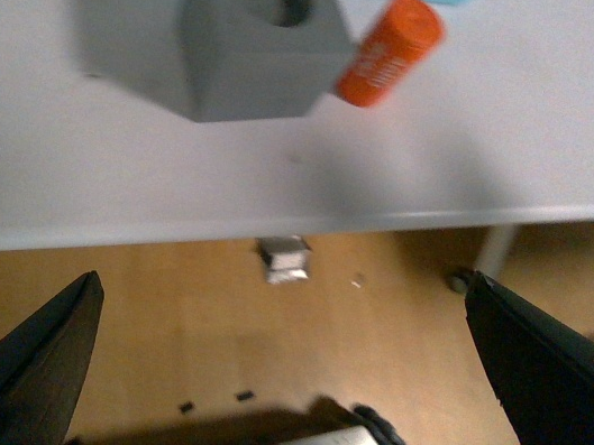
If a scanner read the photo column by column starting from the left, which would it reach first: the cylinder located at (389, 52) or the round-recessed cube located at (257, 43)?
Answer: the round-recessed cube
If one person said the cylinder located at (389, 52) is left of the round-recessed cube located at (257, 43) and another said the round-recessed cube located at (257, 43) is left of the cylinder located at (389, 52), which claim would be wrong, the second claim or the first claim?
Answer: the first claim
